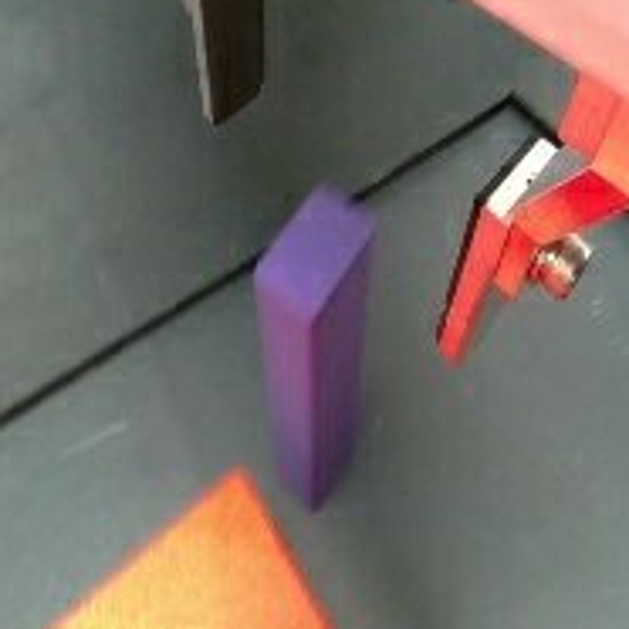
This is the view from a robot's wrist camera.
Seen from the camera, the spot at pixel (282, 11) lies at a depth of 263 millimetres.
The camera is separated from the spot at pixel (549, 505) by 217 millimetres.
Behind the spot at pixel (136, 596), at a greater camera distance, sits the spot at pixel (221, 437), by 79 millimetres.
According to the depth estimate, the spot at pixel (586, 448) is 229 millimetres from the camera.
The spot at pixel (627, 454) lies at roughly 227 millimetres from the camera.
